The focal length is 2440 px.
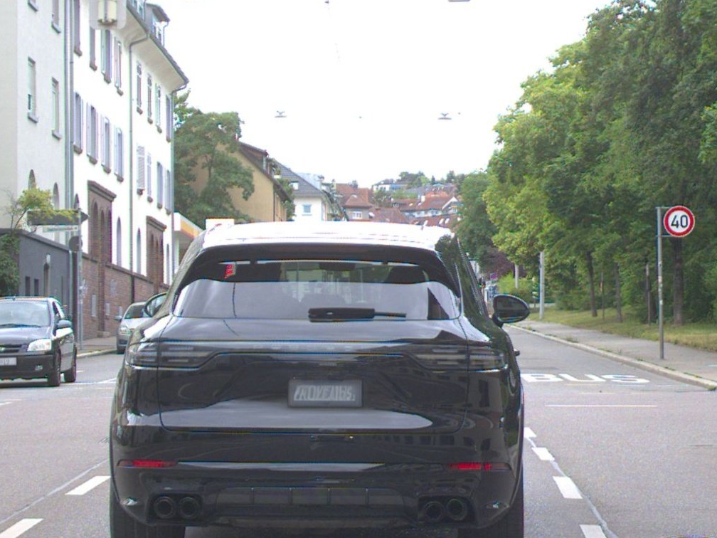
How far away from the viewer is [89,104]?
74059 mm

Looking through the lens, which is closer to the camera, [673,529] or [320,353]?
[320,353]

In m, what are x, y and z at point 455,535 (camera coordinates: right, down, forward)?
(0.44, 1.20, 11.08)

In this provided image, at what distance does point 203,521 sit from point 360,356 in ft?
3.37

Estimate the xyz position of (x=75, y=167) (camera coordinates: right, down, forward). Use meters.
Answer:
(-8.21, -2.92, 71.01)

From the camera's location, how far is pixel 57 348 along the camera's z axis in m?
38.8

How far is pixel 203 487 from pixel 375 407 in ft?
2.76

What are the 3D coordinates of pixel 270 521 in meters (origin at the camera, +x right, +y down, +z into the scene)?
(-0.39, 1.12, 10.90)

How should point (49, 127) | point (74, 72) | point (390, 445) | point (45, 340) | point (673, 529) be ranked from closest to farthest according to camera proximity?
point (390, 445) < point (673, 529) < point (45, 340) < point (49, 127) < point (74, 72)

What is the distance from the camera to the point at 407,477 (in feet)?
34.9

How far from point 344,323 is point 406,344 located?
306 mm

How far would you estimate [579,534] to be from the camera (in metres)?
13.5

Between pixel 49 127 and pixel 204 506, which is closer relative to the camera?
pixel 204 506

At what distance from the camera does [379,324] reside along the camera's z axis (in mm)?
10909

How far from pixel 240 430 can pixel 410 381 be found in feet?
2.56

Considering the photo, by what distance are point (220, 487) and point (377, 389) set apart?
81 centimetres

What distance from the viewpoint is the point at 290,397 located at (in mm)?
10788

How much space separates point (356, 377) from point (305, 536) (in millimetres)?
844

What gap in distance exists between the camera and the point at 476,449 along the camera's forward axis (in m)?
10.7

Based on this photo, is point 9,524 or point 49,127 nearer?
point 9,524

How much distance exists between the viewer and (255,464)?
10729 mm

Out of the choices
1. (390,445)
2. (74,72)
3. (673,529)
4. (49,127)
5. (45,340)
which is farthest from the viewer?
(74,72)

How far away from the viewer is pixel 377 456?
10732mm
